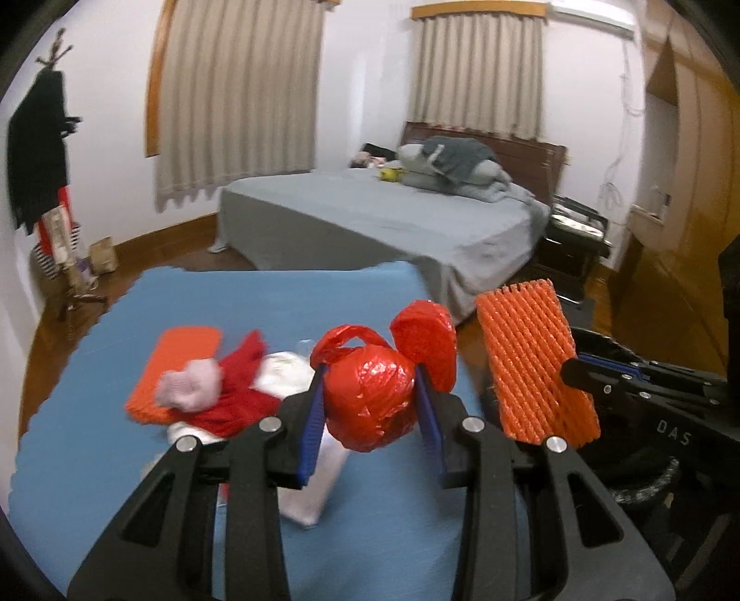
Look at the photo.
Query: Say the depth of point [150, 302].
[A] 242 mm
[B] 395 mm
Result: B
Query: Estimate the depth separation of point [540, 189] relative to point [480, 256].
[A] 1028 mm
[B] 1964 mm
Result: A
Query: Find the distance between point [450, 140] and the camera.
[A] 852 mm
[B] 5652 mm
[C] 3008 mm
[D] 1601 mm
Result: D
Query: Estimate the distance that separates point [450, 140] and point [540, 189].
[A] 1788 mm
[B] 2877 mm
[C] 691 mm
[D] 1111 mm
Result: D
Query: Point [244, 194] is further than point [488, 330] by how much?
[A] 1320 mm
[B] 2630 mm
[C] 10436 mm
[D] 5239 mm
Result: A
Query: Say how far point [150, 302] is from point [480, 256].
[A] 1077 mm
[B] 243 mm
[C] 512 mm
Result: A
